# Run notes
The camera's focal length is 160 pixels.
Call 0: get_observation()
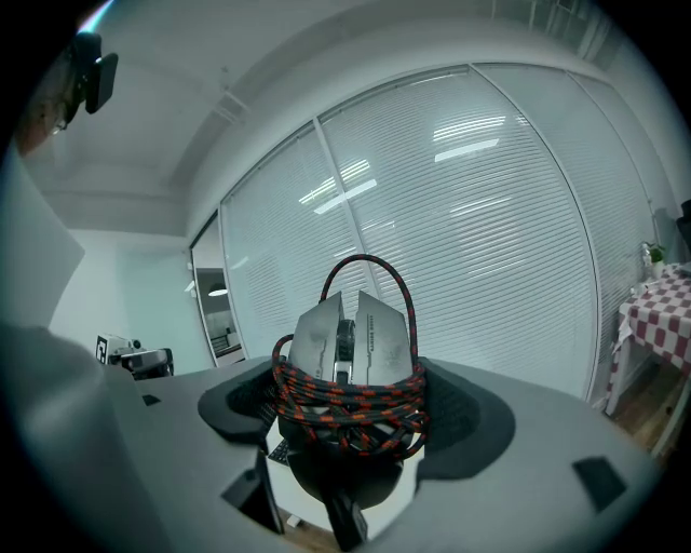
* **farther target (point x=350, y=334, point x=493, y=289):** point x=493, y=289
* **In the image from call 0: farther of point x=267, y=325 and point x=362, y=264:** point x=267, y=325
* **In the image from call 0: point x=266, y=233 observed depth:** 1053 millimetres
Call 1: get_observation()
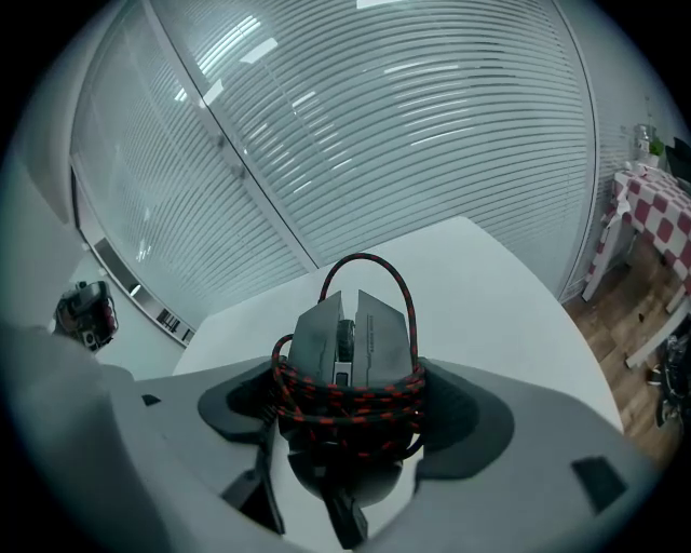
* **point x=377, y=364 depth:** 81 millimetres
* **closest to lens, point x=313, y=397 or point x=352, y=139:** point x=313, y=397
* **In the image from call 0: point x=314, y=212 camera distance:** 906 millimetres
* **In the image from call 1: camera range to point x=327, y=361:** 85 millimetres
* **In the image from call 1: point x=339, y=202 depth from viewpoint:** 383 millimetres
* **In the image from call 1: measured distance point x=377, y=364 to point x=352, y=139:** 406 millimetres
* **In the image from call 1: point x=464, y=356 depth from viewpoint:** 155 millimetres
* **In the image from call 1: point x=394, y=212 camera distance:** 387 millimetres
